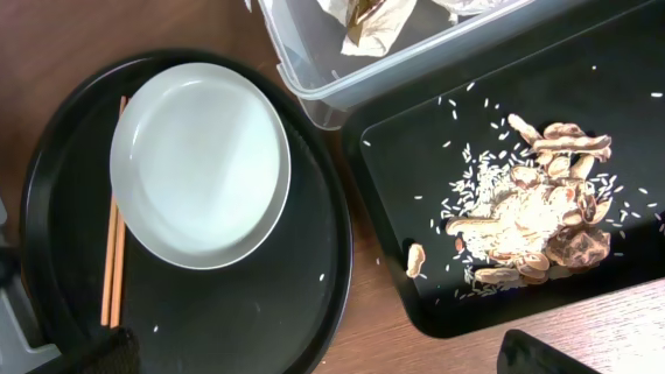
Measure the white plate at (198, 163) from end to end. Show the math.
Physical size ≈ 19.2 cm
Opposite edges: (200, 63), (200, 269)
Size in the image = 269 − 63 = 206 px
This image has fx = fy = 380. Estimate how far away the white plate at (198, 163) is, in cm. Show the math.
Distance = focal length × physical size ÷ size in the image = 380 × 19.2 ÷ 206 = 35.4 cm
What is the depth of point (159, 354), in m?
0.390
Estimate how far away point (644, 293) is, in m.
0.281
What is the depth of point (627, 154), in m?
0.279
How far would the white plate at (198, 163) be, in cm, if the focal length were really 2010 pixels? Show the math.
Distance = focal length × physical size ÷ size in the image = 2010 × 19.2 ÷ 206 = 187.3 cm
